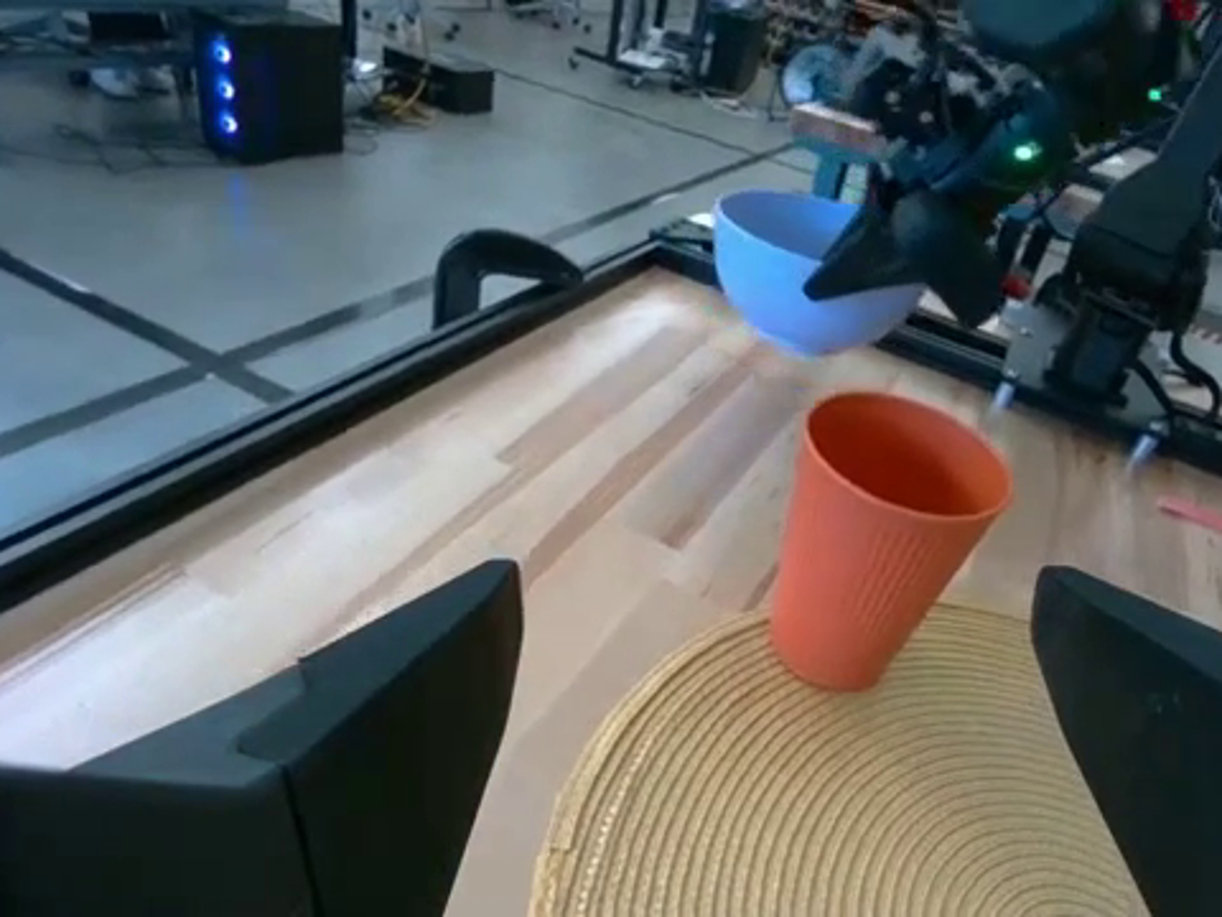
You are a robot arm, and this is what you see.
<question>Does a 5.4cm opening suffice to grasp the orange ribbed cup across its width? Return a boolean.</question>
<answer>false</answer>
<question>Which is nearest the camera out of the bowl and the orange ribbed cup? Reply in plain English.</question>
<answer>Of the bowl and the orange ribbed cup, the shallower in depth is the orange ribbed cup.</answer>
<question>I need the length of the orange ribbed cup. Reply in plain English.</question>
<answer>The maximum extent of the orange ribbed cup is roughly 12.2cm.</answer>
